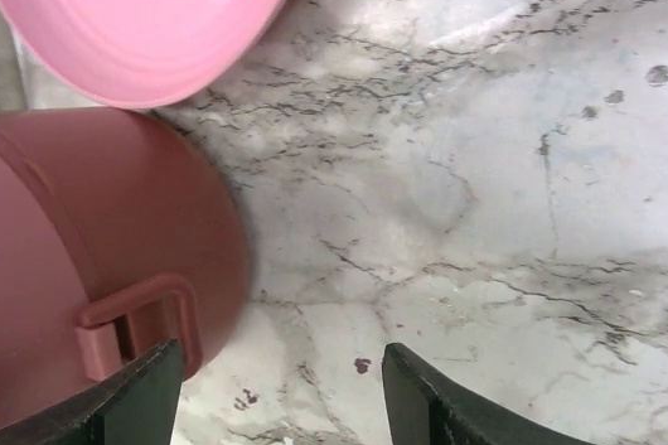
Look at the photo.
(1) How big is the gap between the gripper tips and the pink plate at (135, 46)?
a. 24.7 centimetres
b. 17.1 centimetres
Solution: b
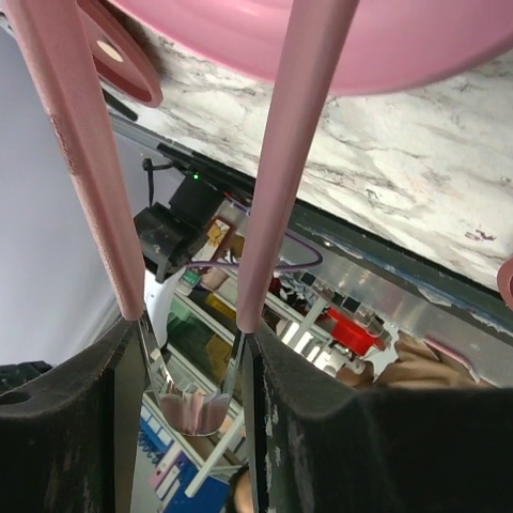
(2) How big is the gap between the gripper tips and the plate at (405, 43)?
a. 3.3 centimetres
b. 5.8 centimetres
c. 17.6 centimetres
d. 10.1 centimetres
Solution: d
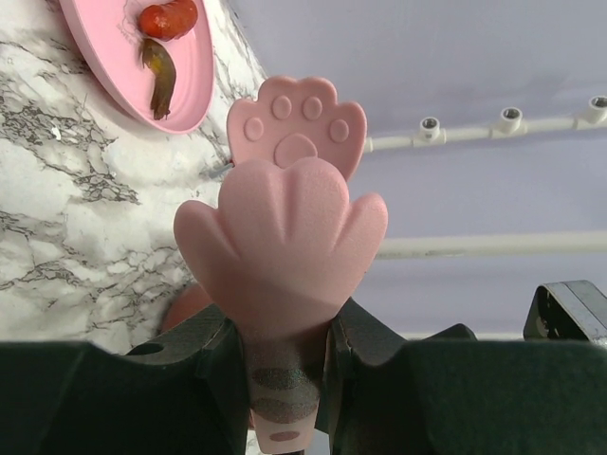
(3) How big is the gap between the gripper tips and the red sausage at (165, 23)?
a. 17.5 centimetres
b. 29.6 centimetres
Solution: b
